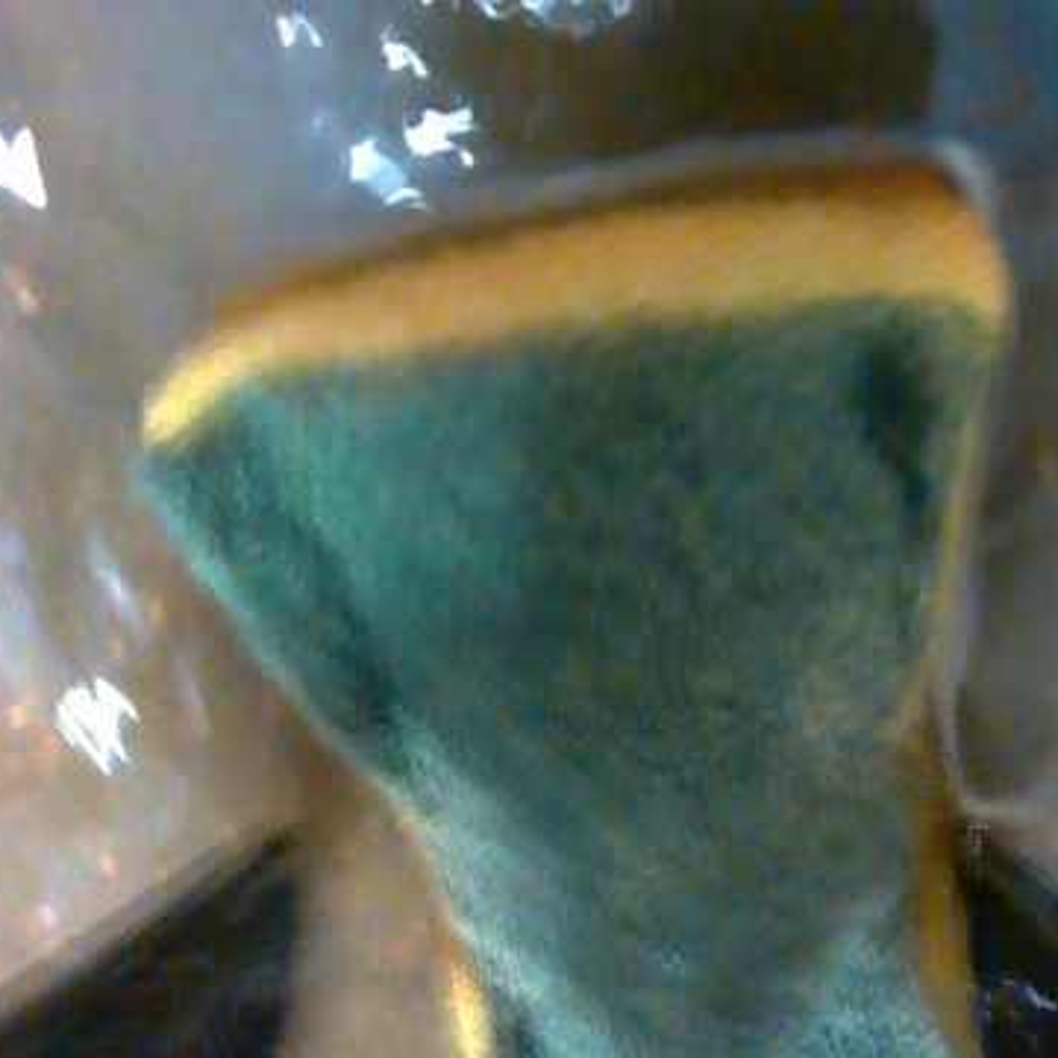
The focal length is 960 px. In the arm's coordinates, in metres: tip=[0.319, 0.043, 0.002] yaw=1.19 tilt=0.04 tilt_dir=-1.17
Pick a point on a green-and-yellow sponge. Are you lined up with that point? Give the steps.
Green-and-yellow sponge: at (577, 589)
Spot straight below the gripper: (627, 875)
Gap right in the picture ≈ -0.004 m
Gap up in the picture ≈ 0.032 m
Picture right, in the arm's axes = (cos(yaw), sin(yaw)) = (cos(1.19), sin(1.19)) = (0.372, 0.928)
Picture up, in the arm's axes = (-sin(yaw), cos(yaw)) = (-0.928, 0.372)
Move = gap right × picture right + gap up × picture up = -0.004 × (0.372, 0.928) + 0.032 × (-0.928, 0.372) = (-0.031, 0.008) m
New position = tip + move = (0.319, 0.043) + (-0.031, 0.008) = (0.288, 0.051) m
Length of the move = √((-0.031)² + 0.008²) = 0.032 m
Lined up (within 0.02 m)? 0.032 ≥ 0.02, so no
